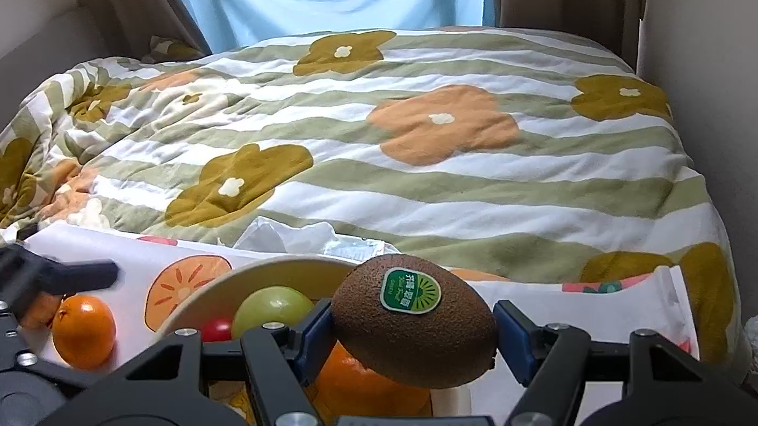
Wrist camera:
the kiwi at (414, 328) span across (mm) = 57
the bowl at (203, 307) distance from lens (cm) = 23.4
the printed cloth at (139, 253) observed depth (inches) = 12.5
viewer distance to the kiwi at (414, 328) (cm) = 11.6
